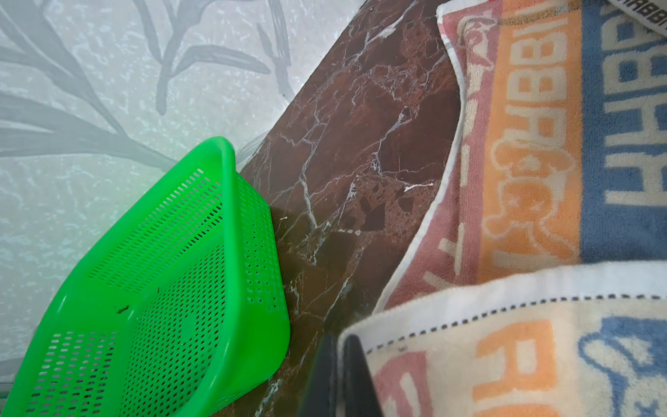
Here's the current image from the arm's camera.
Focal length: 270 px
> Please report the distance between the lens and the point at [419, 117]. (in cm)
27.7 cm
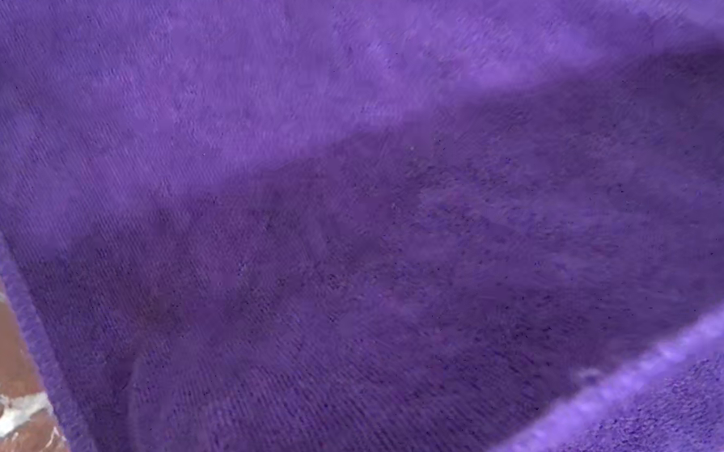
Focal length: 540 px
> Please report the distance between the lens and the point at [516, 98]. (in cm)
19.8 cm
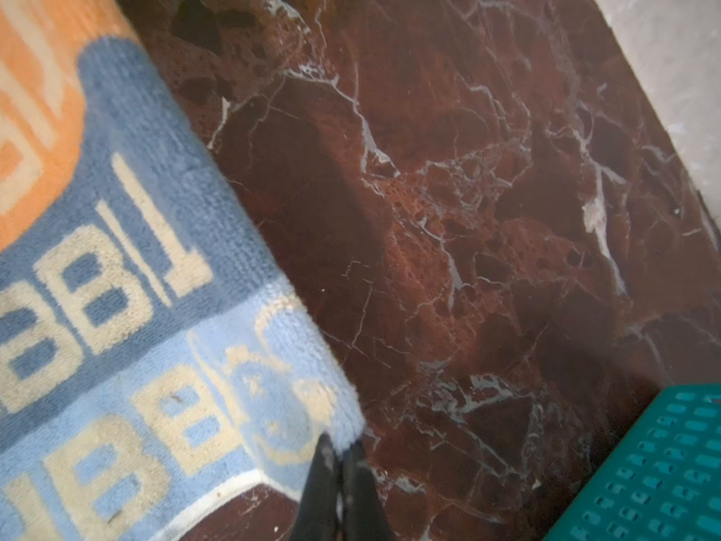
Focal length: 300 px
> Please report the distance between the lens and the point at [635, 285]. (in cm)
22.9 cm
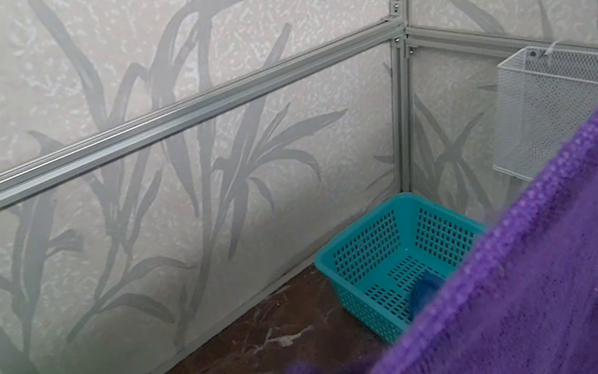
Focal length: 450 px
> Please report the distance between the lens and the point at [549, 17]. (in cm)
71.7 cm
